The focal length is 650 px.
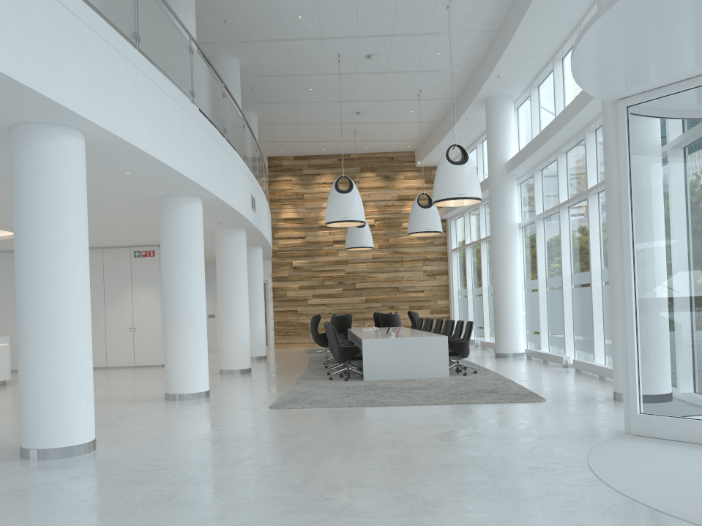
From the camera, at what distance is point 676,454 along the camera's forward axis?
5148 millimetres

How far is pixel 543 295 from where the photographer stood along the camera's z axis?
14441mm

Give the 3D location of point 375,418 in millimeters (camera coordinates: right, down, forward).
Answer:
(287, 1794, 7378)

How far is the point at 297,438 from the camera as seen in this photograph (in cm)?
638

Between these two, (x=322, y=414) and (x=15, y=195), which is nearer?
(x=15, y=195)

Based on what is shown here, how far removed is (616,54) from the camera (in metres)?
5.05

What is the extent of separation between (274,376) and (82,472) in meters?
7.54

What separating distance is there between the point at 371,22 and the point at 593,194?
5235mm

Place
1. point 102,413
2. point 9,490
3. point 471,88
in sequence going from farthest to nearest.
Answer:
1. point 471,88
2. point 102,413
3. point 9,490

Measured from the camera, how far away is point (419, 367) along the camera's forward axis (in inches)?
442

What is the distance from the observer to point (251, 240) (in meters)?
16.3

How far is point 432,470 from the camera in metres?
4.93

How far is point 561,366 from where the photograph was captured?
12528 mm

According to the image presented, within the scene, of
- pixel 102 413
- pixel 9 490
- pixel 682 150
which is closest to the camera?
pixel 9 490

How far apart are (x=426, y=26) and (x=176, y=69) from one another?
606cm

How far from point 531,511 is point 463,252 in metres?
18.0

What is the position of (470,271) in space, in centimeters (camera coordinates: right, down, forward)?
(382, 29, 2082)

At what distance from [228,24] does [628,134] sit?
863 cm

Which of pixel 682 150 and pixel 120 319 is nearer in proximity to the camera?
pixel 682 150

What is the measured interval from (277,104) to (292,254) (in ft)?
21.6

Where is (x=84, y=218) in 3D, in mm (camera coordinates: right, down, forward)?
(-2573, -429, 6285)

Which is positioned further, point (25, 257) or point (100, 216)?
point (100, 216)

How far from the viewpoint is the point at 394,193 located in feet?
74.9
